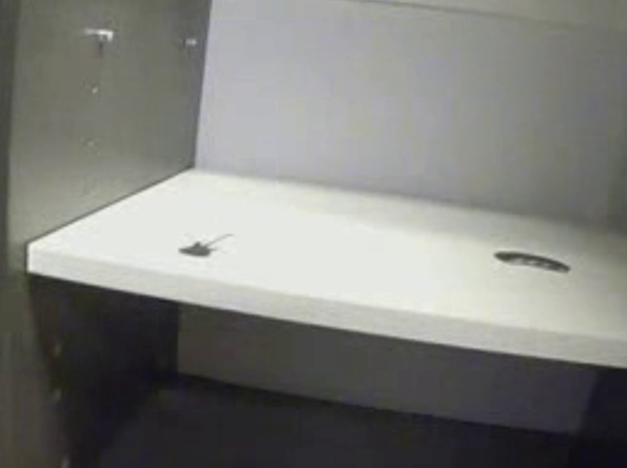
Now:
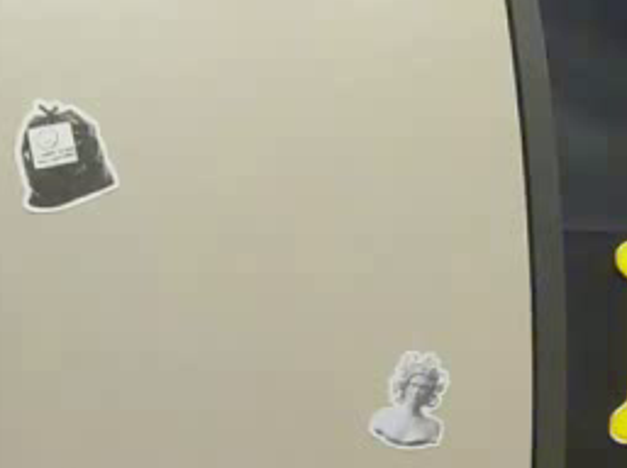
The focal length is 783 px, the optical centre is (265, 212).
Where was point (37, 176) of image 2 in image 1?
moved
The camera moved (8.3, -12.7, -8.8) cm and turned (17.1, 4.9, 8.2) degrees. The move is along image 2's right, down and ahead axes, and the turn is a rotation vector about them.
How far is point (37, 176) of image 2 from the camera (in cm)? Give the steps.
In image 1: it moved, so can't triangulate
Depth ≈ 35.4 cm
